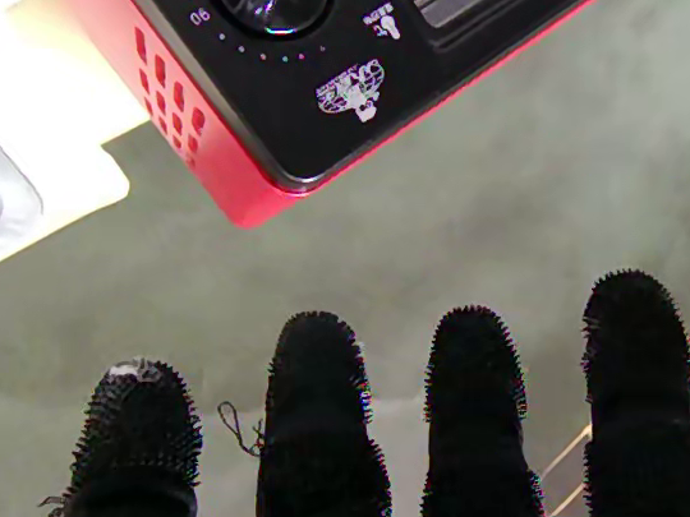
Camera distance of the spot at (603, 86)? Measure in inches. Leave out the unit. 29.7
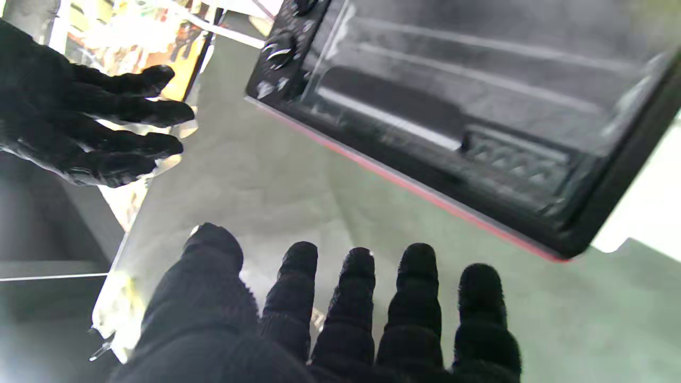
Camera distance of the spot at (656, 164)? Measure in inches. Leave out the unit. 16.3
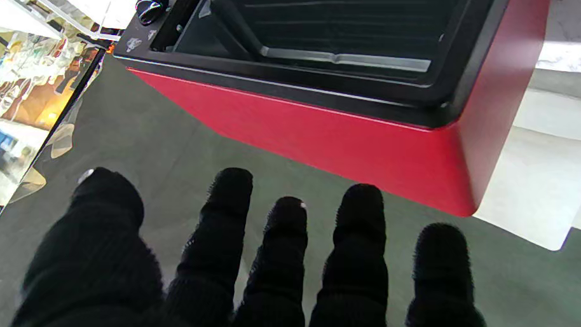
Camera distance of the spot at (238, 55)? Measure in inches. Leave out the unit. 15.1
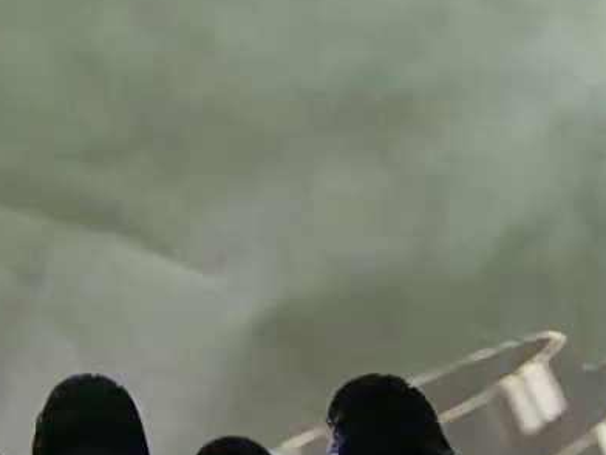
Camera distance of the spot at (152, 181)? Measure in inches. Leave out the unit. 24.1
